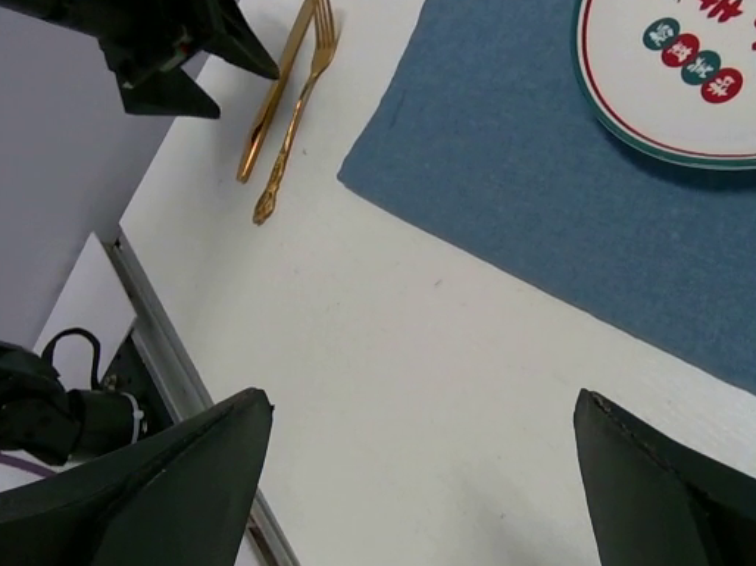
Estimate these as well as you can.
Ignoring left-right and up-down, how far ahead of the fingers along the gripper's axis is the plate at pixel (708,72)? Approx. 20 centimetres.
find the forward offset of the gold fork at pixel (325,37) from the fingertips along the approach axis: Estimated 43 centimetres.
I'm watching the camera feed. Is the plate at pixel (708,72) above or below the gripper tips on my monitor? The plate at pixel (708,72) appears above the gripper tips in the image.
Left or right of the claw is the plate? The answer is right.
